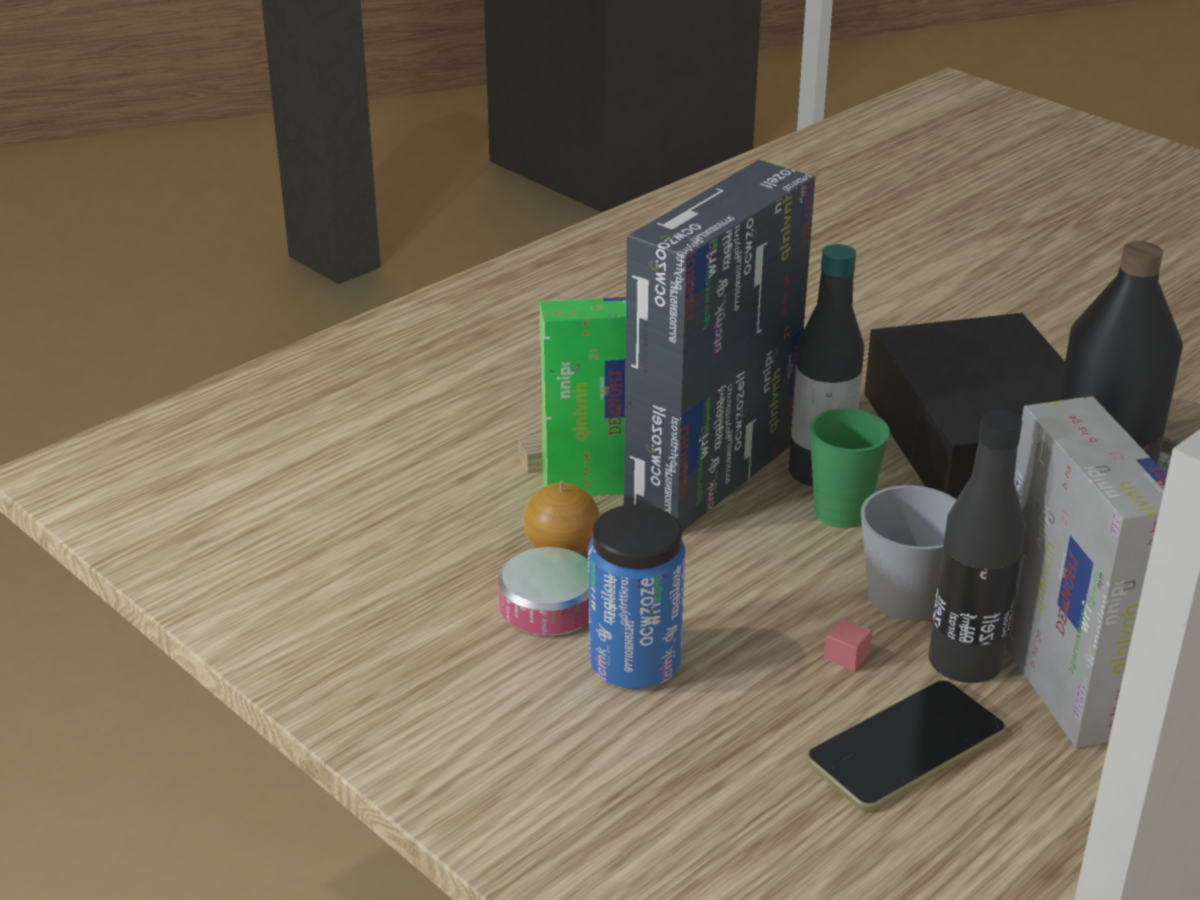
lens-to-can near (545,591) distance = 1.45 meters.
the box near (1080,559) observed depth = 1.29 meters.
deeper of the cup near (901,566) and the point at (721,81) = The point at (721,81).
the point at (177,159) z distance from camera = 3.94 meters.
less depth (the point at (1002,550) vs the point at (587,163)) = The point at (1002,550).
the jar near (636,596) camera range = 1.34 meters.
